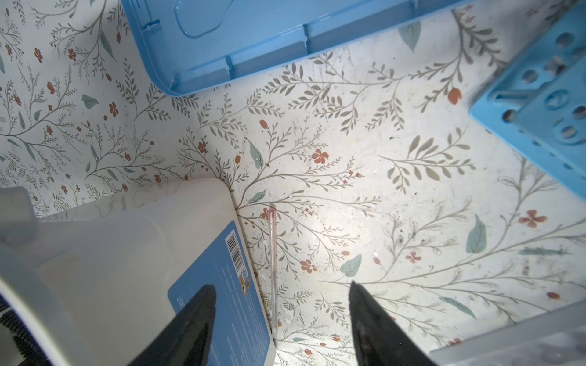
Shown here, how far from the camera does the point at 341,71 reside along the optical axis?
16.9 centimetres

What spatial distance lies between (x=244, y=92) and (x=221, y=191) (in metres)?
0.100

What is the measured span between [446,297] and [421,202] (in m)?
0.097

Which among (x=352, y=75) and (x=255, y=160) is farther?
(x=255, y=160)

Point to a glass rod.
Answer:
(273, 255)

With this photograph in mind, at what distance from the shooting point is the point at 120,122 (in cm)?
27.6

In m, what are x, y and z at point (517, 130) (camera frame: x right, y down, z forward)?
(0.157, -0.030, 0.137)

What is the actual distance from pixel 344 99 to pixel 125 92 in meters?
0.264

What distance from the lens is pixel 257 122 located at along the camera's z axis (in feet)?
0.686

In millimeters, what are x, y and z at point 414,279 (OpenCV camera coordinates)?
(132, 94, 204)

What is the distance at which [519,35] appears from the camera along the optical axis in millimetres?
129

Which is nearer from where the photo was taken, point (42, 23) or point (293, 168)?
point (293, 168)

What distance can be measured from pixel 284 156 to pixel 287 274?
144 mm

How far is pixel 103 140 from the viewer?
11.80 inches

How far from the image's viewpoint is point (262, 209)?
9.52 inches

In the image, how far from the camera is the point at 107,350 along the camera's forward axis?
4.07 inches

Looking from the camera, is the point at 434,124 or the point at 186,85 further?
the point at 186,85

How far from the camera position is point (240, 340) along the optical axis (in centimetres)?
22.4
